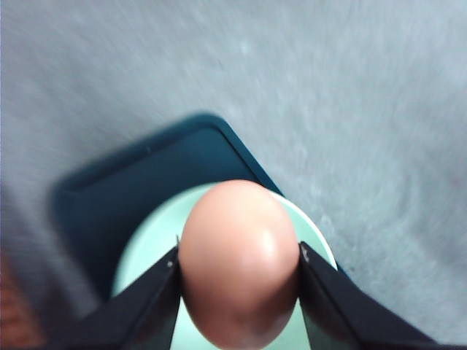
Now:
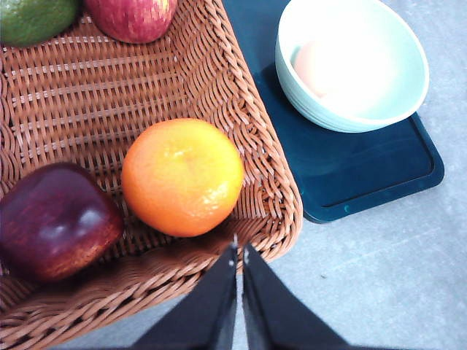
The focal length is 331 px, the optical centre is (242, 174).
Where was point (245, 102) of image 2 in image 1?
out of view
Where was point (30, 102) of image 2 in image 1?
out of view
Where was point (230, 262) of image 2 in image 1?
on the gripper
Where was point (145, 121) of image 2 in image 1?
out of view
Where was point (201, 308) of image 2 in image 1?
on the gripper
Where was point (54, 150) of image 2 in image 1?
out of view
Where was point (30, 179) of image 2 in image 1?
out of view
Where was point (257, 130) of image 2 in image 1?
out of view
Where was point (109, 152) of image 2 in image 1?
out of view
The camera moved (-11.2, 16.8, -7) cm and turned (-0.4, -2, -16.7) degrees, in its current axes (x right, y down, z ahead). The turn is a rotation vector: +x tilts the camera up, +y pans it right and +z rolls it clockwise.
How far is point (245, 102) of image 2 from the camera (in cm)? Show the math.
In image 1: out of view, so can't triangulate
Depth by eye ≈ 23.4 cm
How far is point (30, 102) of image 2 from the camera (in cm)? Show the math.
In image 1: out of view, so can't triangulate
Depth by eye ≈ 24.6 cm
